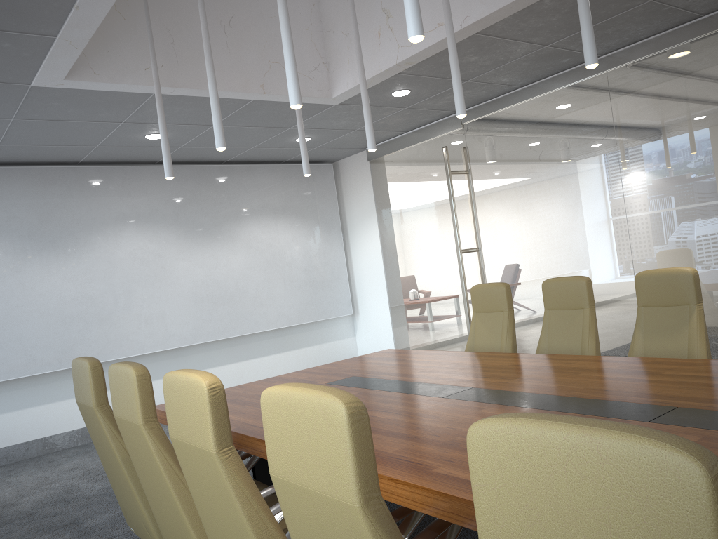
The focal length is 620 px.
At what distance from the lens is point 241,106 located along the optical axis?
6.36 metres

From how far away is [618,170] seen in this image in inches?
250

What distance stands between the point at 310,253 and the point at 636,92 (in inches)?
206

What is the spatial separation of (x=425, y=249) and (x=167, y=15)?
15.2ft

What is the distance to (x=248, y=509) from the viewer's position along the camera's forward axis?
2.11m

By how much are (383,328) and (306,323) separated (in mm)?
1223

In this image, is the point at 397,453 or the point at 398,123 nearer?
the point at 397,453

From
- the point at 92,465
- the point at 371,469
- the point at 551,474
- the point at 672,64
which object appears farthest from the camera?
the point at 92,465

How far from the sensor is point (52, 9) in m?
3.77

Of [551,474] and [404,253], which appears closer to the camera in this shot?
[551,474]

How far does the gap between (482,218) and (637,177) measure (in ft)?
6.84

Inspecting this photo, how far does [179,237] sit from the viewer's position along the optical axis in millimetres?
8480

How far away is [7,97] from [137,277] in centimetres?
330

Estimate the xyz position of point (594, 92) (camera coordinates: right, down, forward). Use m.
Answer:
(2.46, -1.84, 6.48)

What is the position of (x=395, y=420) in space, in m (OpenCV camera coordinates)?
(0.19, 0.77, 3.20)

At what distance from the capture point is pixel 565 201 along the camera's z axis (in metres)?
6.90

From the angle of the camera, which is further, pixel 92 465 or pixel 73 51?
pixel 92 465

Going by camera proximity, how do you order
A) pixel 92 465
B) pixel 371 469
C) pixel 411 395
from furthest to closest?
pixel 92 465 > pixel 411 395 > pixel 371 469

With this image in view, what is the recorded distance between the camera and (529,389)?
3483 mm

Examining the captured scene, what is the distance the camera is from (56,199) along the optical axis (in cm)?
759

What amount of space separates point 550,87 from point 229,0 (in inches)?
138

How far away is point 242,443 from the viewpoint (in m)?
3.36

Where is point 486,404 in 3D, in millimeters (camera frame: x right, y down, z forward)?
(668, 708, 3264)
